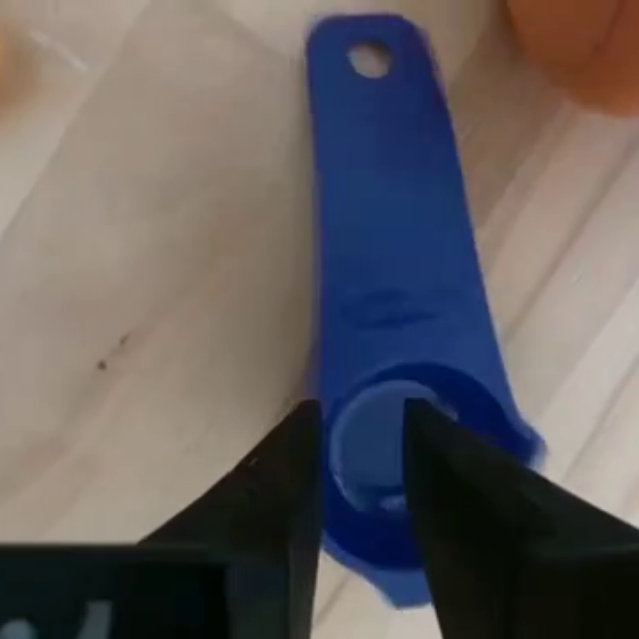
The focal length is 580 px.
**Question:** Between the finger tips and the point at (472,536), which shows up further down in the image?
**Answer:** The point at (472,536).

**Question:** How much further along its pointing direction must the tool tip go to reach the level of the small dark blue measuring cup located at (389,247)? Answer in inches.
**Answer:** 1.1 inches forward.

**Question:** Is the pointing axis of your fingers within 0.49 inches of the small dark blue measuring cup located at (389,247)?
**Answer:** No

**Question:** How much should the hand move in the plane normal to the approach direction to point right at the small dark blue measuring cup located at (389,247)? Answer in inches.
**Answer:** 0.3 inches right, then 1.0 inches up.

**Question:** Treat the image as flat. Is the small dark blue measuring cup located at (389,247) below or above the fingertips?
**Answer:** Above.

